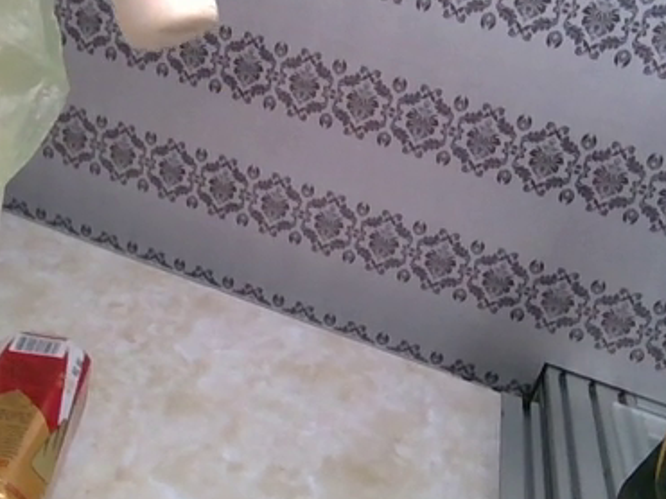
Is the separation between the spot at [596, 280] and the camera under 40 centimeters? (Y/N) N
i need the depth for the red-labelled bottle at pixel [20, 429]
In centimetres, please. 40.5 centimeters
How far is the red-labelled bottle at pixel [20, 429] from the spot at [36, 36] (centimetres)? 22.2 centimeters
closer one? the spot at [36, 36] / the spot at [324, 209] the spot at [36, 36]
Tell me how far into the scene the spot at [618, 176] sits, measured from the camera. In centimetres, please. 64.5 centimeters
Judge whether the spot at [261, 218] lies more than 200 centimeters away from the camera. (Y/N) N
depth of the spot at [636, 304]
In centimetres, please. 69.0 centimeters
